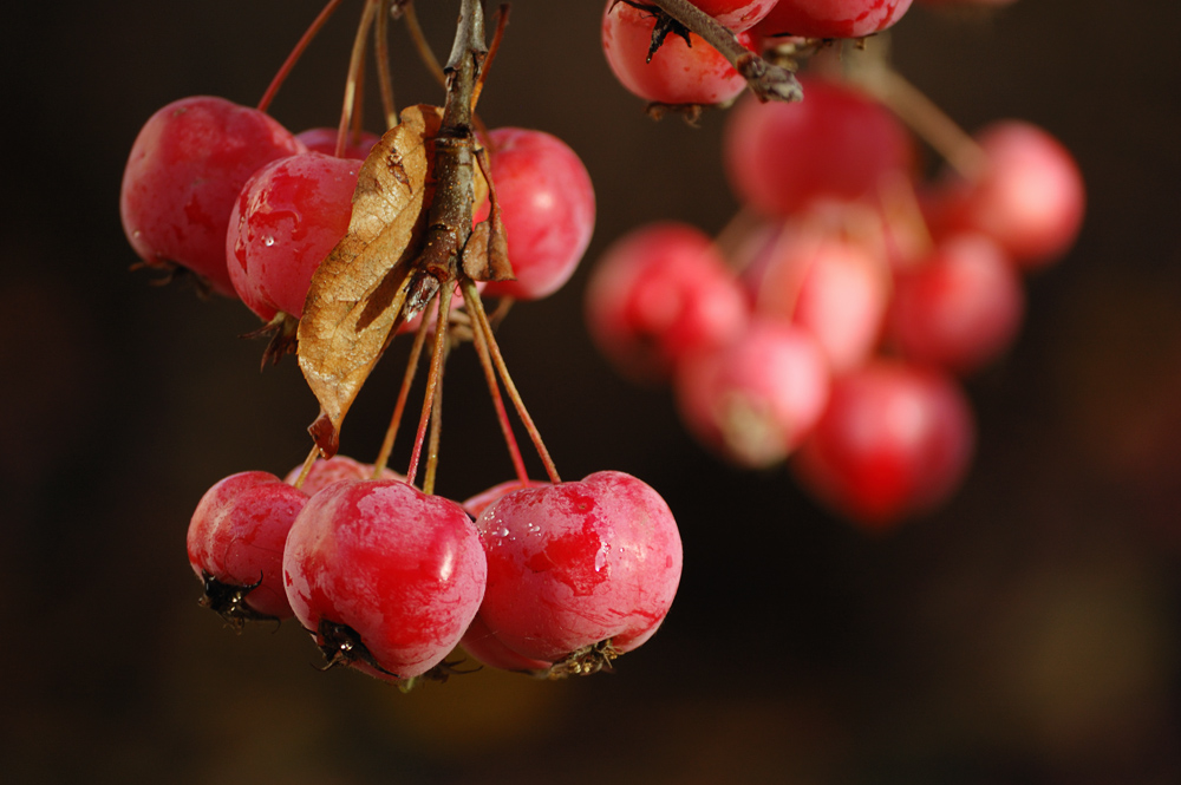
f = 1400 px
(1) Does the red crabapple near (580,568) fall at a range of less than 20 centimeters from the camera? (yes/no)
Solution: yes
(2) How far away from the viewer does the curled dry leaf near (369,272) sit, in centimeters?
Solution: around 15.4 centimeters
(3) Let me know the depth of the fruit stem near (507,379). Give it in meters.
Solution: around 0.163 meters
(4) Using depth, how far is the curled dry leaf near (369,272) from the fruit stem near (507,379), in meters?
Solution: around 0.021 meters
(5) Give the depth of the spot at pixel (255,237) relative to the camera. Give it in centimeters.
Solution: around 15.6 centimeters
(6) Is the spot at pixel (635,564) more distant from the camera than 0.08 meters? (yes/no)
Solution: yes
